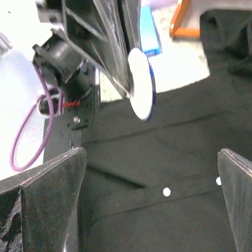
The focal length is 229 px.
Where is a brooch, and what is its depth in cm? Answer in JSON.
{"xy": [141, 86], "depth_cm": 13.3}
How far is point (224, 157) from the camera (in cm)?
13.4
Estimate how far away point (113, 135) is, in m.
0.44
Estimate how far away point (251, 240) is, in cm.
9.4
